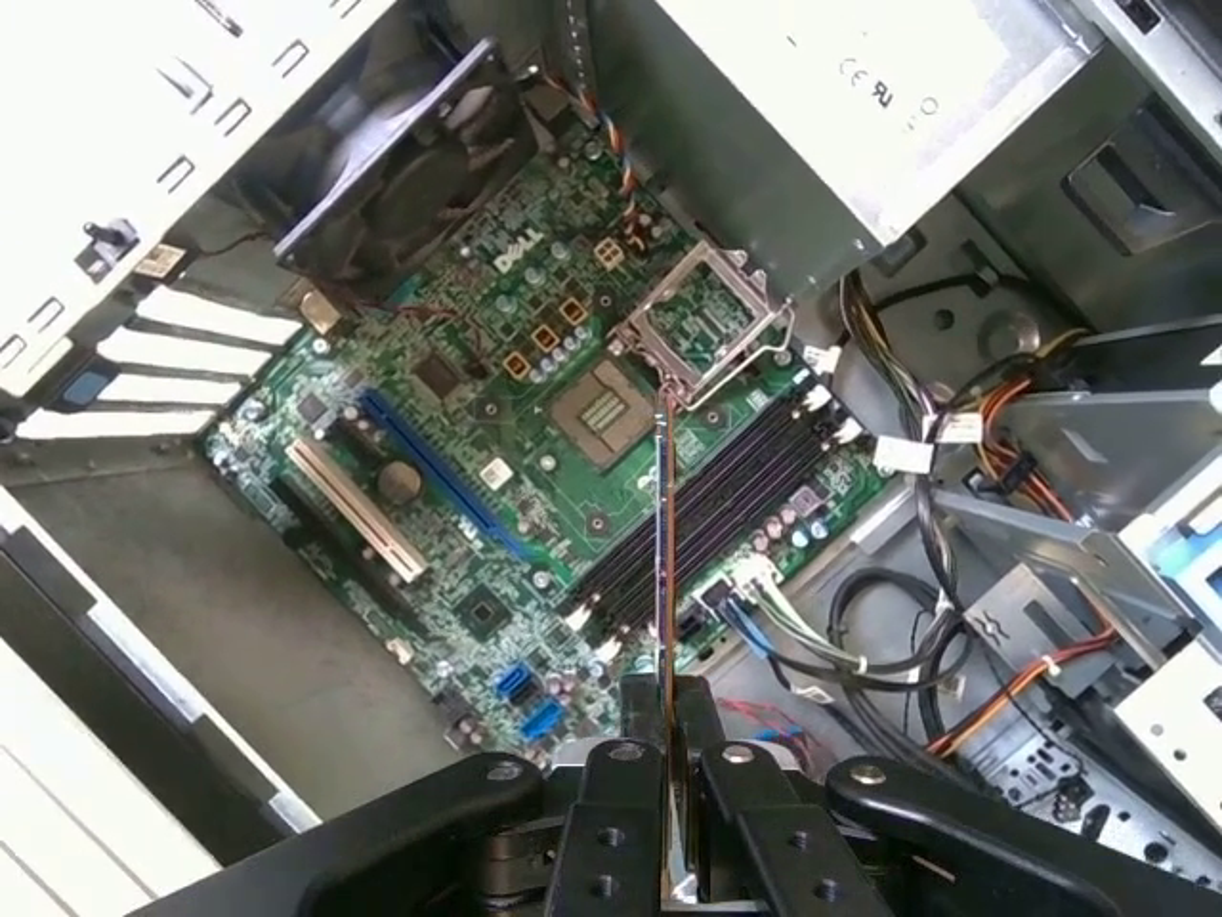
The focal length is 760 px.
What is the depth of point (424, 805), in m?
0.10
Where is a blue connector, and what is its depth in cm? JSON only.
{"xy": [545, 717], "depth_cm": 36.8}
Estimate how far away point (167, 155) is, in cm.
20.2
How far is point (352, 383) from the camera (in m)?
0.36
